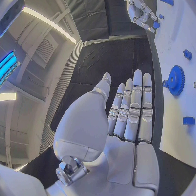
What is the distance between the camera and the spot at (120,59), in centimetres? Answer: 80.3cm
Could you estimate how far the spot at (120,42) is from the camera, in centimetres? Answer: 90.1cm
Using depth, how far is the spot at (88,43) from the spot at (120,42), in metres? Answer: 0.766m
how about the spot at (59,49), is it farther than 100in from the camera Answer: No
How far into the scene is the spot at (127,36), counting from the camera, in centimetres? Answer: 89.4cm
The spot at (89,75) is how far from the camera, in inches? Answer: 38.5in
